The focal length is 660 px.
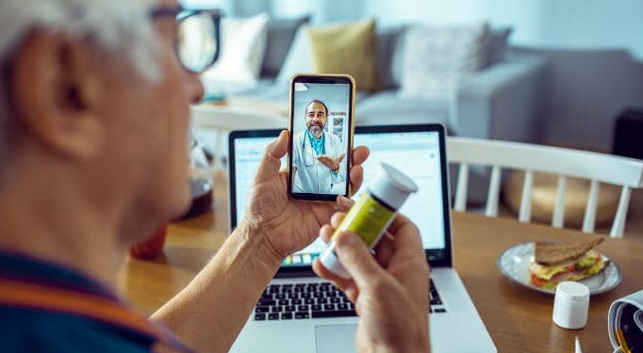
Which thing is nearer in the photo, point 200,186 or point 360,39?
point 200,186

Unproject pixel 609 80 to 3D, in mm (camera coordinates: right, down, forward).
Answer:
(1603, -535, 3689)

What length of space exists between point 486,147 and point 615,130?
224 centimetres

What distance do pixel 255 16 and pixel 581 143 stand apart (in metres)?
2.17

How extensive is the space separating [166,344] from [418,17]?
375 cm

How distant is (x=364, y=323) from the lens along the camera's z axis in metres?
0.73

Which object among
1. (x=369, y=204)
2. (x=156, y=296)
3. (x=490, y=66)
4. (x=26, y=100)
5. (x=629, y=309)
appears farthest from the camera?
(x=490, y=66)

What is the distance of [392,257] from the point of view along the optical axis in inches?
31.8

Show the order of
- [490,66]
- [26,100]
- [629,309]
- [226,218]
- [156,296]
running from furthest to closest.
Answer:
1. [490,66]
2. [226,218]
3. [156,296]
4. [629,309]
5. [26,100]

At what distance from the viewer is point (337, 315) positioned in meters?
1.03

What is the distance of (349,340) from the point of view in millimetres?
975

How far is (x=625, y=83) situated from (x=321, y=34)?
170cm

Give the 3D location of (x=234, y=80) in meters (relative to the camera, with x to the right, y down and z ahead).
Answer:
(-0.54, -0.59, 4.06)

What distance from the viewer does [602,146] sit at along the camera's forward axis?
3.78 meters

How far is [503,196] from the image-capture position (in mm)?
3164

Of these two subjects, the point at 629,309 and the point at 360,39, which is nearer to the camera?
the point at 629,309

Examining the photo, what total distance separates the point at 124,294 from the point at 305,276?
0.31 metres

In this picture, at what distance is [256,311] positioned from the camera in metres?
1.04

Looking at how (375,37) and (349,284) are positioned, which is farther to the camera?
(375,37)

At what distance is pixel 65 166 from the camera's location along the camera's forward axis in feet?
1.49

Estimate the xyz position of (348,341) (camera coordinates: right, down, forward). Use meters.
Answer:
(0.04, 0.24, 0.97)

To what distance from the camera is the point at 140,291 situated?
3.66 ft

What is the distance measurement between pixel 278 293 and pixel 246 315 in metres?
0.20
